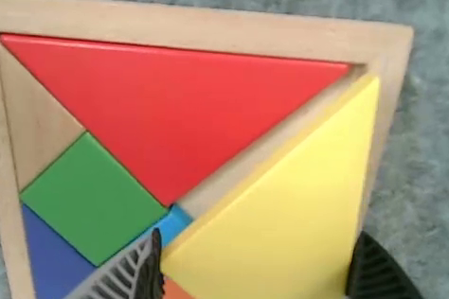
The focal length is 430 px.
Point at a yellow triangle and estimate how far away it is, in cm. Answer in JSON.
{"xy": [287, 208], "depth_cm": 10.2}
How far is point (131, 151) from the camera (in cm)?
13.1
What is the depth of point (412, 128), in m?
0.129
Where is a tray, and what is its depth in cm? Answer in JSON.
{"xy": [194, 18], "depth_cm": 11.3}
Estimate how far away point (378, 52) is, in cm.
11.2
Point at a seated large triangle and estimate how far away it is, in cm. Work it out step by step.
Pixel: (174, 103)
Endpoints: (161, 202), (174, 49)
Apparent span = sqrt((174 - 161)^2 + (202 - 49)^2) = 154 px
True span ≈ 4.7 cm
Distance from the camera = focal length * true span / apparent span = 430 * 4.7 / 154 = 13.1 cm
